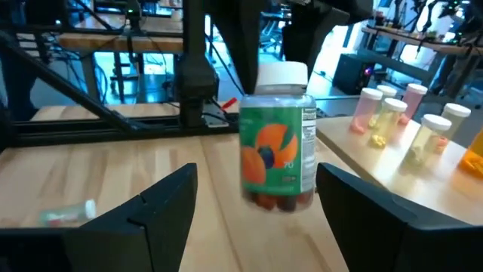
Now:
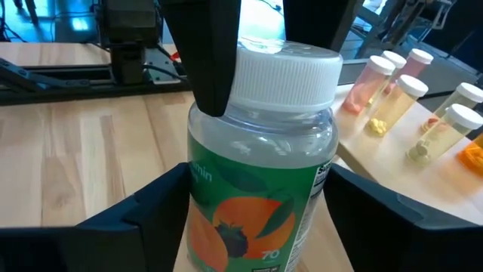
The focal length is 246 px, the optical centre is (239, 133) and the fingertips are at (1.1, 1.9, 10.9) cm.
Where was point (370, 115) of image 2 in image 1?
[371, 133]
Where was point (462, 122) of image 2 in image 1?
[433, 126]
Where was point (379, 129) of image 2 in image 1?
[379, 142]
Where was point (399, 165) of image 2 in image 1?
[397, 167]
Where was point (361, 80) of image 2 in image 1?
[360, 108]
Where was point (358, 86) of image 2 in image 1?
[359, 113]
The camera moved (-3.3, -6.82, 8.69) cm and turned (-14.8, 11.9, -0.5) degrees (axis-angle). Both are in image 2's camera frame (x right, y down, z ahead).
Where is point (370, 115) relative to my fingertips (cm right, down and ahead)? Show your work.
Match in image 1: (371, 133)
Lens distortion: small
Without the rotation = (371, 133) rotated by (14.8, -11.9, 0.5) degrees = (314, 71)
Parallax in x = 314 - 370 = -56 px
Pixels from centre = 314 - 239 = 75 px
Depth = (focal length × move right - pixels from centre × move ahead) / parallax = (246 × (-3.3) - 75 × 8.69) / (-56) = (-811.8 - 651.75) / (-56) = -1463.55 / (-56) = 26.1 cm
Right of the camera = (x - centre x) × depth / focal length = (370 - 239) × 26.1 / 246 = 13.9 cm
Down from the camera = (y - centre y) × depth / focal length = (115 - 133) × 26.1 / 246 = -1.9 cm
From the fingertips = (right, down, depth) - fingertips = (13.9, -1.9, 26.1) - (1.1, 1.9, 10.9) = (12.8, -3.8, 15.2) cm
If I closed now, would that point be between the fingertips? no
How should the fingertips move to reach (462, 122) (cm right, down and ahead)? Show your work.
Match in image 1: (433, 126)
Lens distortion: small
Without the rotation = (433, 126) rotated by (14.8, -11.9, 0.5) degrees = (366, 67)
Parallax in x = 366 - 462 = -96 px
Pixels from centre = 366 - 239 = 127 px
Depth = (focal length × move right - pixels from centre × move ahead) / parallax = (246 × (-3.3) - 127 × 8.69) / (-96) = (-811.8 - 1103.63) / (-96) = -1915.43 / (-96) = 20.0 cm
Right of the camera ≈ 18.4 cm
Down from the camera ≈ -0.9 cm
From the fingertips = (right, down, depth) - fingertips = (18.4, -0.9, 20.0) - (1.1, 1.9, 10.9) = (17.3, -2.8, 9.1) cm
If I closed now, would that point be between the fingertips? no
